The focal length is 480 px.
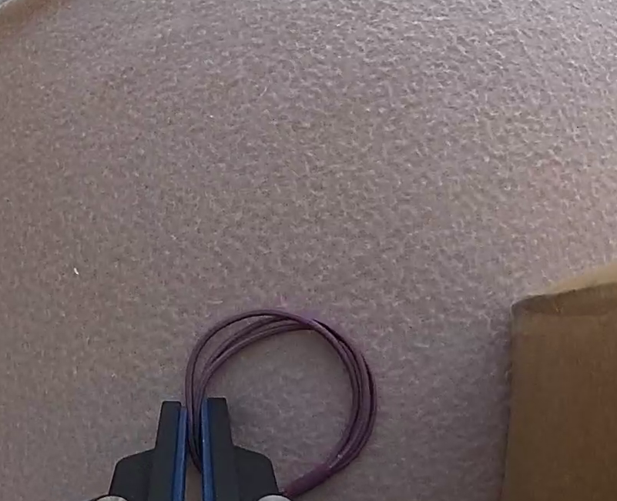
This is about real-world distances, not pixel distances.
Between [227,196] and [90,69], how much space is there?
70 mm

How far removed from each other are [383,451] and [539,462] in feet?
0.146

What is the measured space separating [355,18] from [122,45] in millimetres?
78

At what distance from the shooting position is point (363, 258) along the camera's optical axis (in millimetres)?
126

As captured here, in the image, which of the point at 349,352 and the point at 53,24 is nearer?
the point at 349,352

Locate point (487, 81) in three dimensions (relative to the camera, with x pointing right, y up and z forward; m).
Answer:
(0.057, 0.052, 0.134)

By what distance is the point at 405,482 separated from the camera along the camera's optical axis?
115 mm

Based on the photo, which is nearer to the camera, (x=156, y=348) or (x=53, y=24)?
(x=156, y=348)

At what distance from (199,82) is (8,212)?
7.7 centimetres

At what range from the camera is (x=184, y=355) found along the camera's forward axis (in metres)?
0.124

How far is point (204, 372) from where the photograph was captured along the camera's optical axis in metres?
0.123

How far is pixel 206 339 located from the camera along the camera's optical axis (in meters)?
0.124

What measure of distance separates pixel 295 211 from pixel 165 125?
0.048 m

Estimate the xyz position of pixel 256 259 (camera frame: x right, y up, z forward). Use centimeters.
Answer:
(-1.4, -0.3, 12.8)

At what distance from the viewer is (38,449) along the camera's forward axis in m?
0.121

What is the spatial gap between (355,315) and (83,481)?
94 mm

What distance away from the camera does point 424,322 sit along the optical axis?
0.402 feet

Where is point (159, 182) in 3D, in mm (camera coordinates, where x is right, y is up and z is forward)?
(-43, 20, 133)

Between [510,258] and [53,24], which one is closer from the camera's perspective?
[510,258]

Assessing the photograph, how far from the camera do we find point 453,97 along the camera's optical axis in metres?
0.133

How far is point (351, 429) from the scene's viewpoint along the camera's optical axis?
118mm
